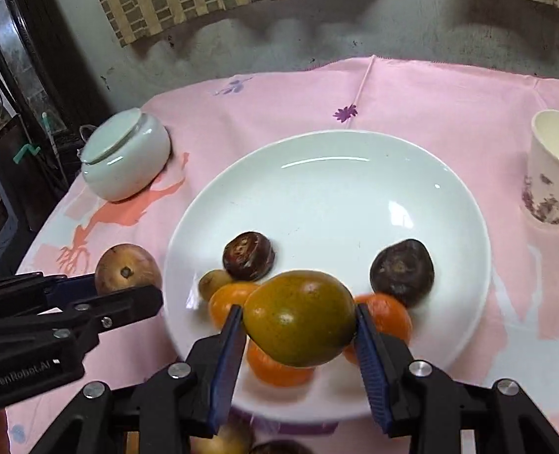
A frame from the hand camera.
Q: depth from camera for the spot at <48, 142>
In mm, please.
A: 1187
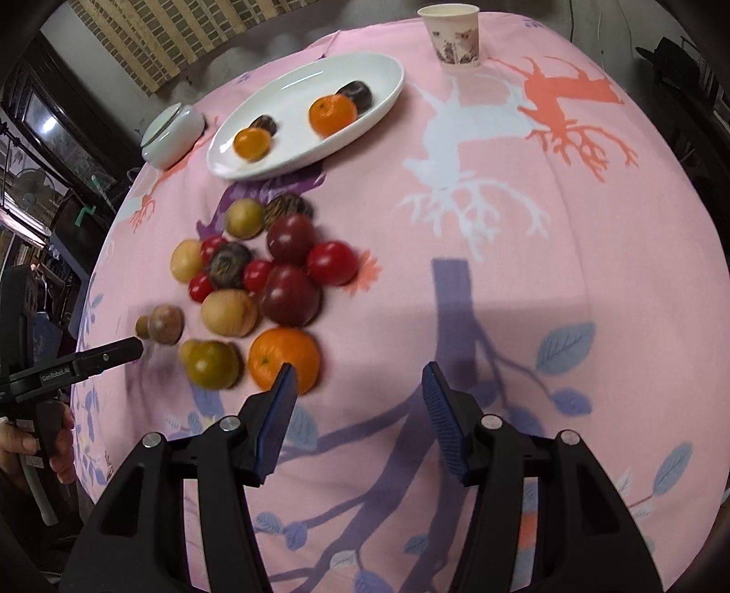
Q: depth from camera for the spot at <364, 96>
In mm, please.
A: 233
